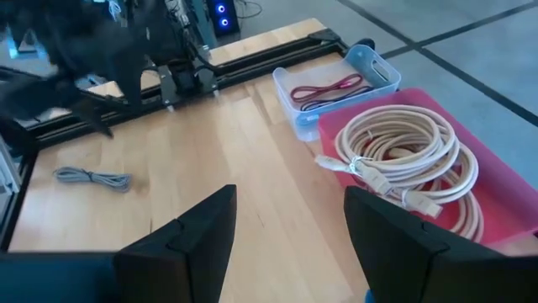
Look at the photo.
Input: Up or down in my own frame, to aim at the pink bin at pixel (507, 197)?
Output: down
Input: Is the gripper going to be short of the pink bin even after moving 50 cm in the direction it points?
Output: no
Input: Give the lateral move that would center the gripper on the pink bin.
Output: 29.2 cm to the right
